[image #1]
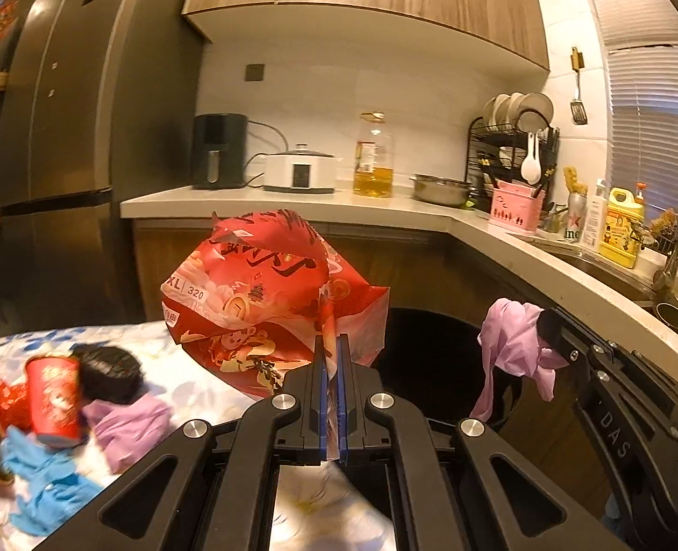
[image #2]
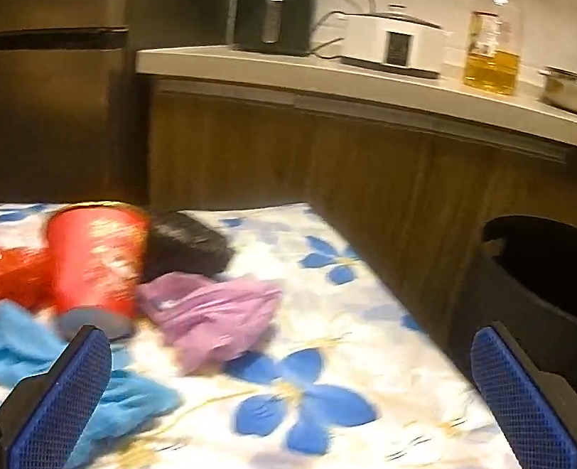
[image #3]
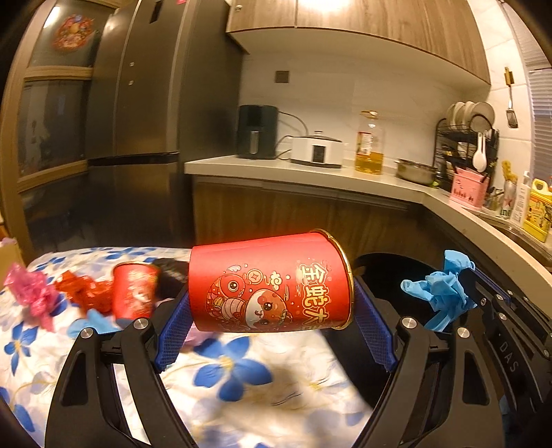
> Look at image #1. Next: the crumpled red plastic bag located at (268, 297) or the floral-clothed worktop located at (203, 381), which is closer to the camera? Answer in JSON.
{"answer": "crumpled red plastic bag"}
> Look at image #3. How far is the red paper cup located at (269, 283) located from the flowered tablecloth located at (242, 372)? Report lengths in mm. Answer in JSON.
{"answer_mm": 183}
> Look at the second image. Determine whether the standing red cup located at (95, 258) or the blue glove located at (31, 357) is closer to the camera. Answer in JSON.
{"answer": "blue glove"}
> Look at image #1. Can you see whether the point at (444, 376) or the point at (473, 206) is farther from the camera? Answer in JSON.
{"answer": "point at (473, 206)"}
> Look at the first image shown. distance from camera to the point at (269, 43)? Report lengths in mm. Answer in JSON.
{"answer_mm": 979}
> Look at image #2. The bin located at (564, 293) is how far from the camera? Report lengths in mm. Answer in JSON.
{"answer_mm": 425}
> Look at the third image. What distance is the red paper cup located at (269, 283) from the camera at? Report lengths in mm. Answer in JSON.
{"answer_mm": 99}
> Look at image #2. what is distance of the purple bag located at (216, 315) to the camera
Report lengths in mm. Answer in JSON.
{"answer_mm": 274}
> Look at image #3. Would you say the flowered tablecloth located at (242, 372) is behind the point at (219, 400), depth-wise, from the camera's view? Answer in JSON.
{"answer": true}
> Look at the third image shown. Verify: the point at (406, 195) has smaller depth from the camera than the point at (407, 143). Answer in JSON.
{"answer": true}
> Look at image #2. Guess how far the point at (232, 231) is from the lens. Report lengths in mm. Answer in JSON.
{"answer_mm": 512}
